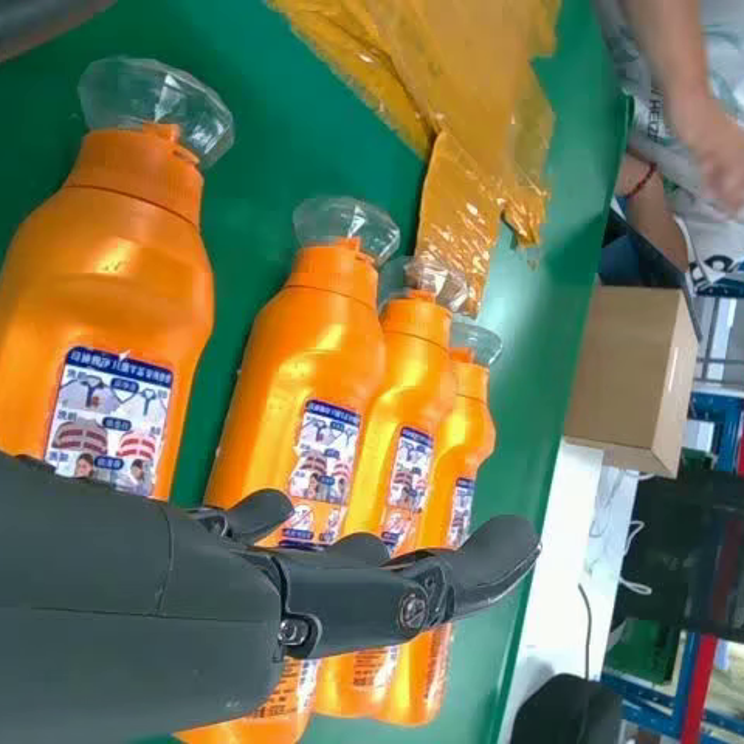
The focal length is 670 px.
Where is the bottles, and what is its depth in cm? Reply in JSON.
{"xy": [101, 334], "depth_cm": 23.0}
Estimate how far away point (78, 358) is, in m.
0.226
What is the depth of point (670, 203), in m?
0.971
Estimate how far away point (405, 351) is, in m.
0.433
